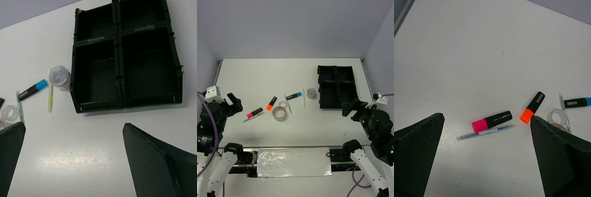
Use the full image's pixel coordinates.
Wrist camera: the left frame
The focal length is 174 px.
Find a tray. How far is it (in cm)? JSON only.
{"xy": [120, 72], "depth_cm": 38.3}
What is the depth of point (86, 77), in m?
0.487
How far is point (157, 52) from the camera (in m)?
0.454
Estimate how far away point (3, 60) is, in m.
0.675
